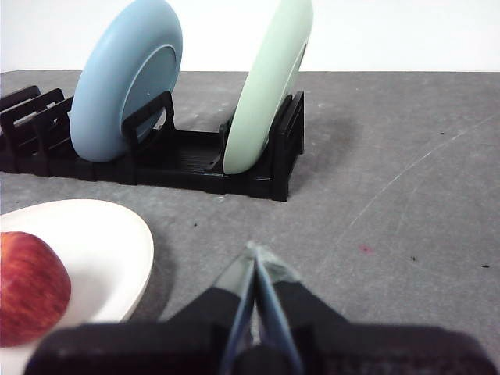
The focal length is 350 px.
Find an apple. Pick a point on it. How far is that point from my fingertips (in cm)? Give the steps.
Where the fingertips would meet: pixel (255, 254), depth ≈ 13.4 cm
Apple: pixel (28, 285), depth ≈ 21.6 cm
Ahead = object depth − fingertip depth = 21.6 − 13.4 = 8.2 cm
Right of the fingertips ≈ -13.9 cm
Down from the fingertips ≈ 3.5 cm
Total distance = √(ahead² + right² + down²) = √(8.2² + (-13.9)² + 3.5²) = 16.5 cm
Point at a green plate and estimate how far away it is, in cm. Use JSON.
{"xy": [269, 83], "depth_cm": 28.2}
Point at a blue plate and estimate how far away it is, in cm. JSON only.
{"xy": [124, 83], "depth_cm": 33.7}
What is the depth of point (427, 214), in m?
0.332
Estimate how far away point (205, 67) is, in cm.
81.3
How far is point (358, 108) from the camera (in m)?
0.556
